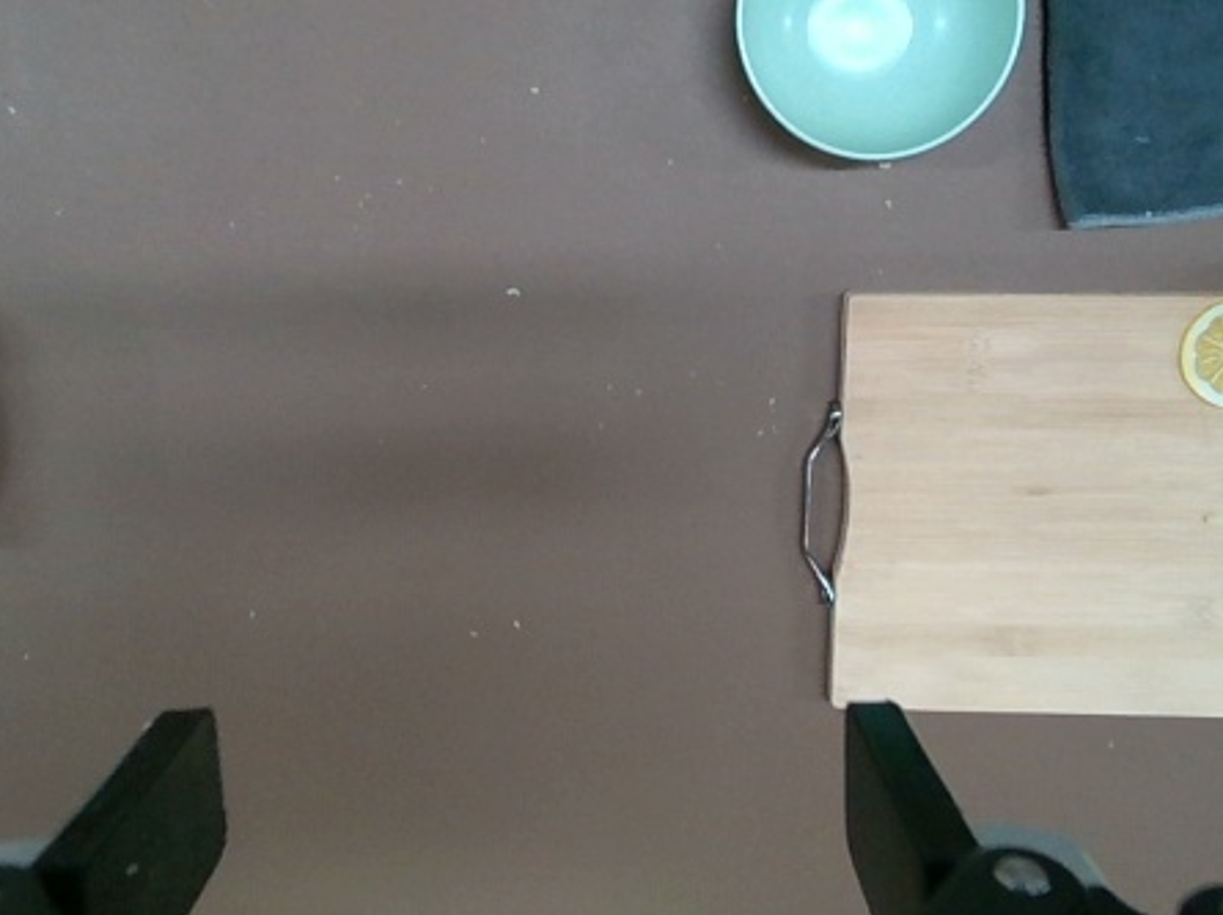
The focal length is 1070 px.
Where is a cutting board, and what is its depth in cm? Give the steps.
Location: (1067, 528)
Opposite edges: (1146, 712), (1158, 295)
Apparent size = √((1158 − 1146)² + (712 − 295)²) = 417 px
Actual size ≈ 23.8 cm
Distance from the camera = focal length × actual size ÷ apparent size = 1070 × 23.8 ÷ 417 = 61.1 cm
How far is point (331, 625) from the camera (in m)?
0.622
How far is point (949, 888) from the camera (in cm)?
10.5
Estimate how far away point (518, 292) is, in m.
0.582
